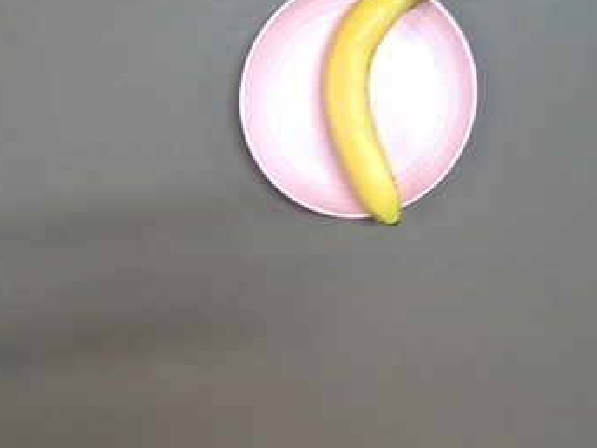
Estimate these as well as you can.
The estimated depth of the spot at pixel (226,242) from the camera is 61cm.
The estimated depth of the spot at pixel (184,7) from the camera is 57cm.
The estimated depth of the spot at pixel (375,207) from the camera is 57cm.
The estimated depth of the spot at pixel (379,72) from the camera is 58cm.
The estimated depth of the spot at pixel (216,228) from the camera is 60cm.
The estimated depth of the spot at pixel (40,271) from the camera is 60cm.
